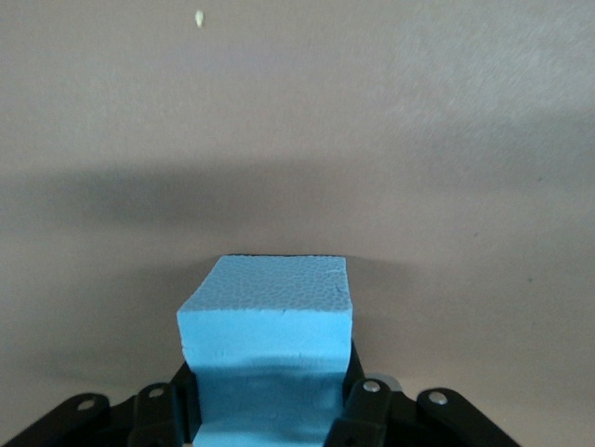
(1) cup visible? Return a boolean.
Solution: false
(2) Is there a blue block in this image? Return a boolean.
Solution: true
